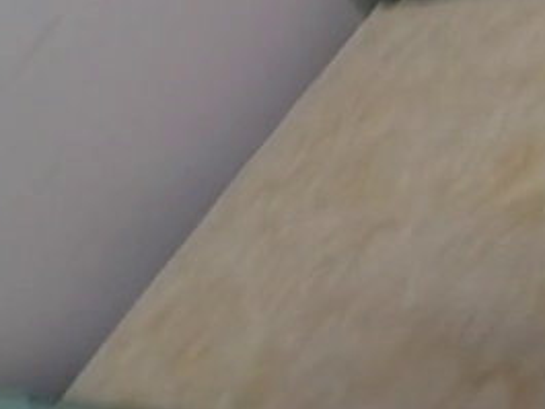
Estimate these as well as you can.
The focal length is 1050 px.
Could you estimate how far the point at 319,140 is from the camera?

0.777 meters, roughly.

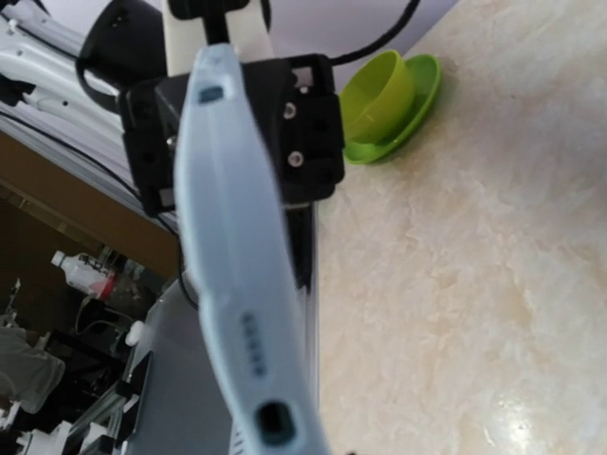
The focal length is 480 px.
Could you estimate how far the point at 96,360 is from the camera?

3.361 meters, roughly.

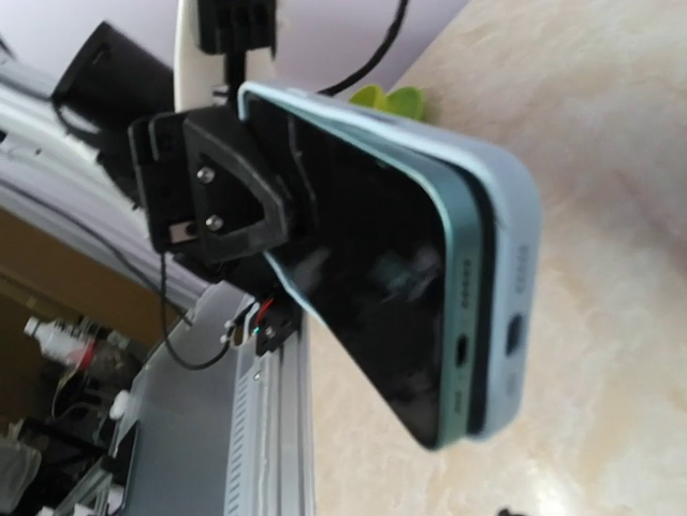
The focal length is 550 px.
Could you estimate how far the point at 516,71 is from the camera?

0.450 meters, roughly.

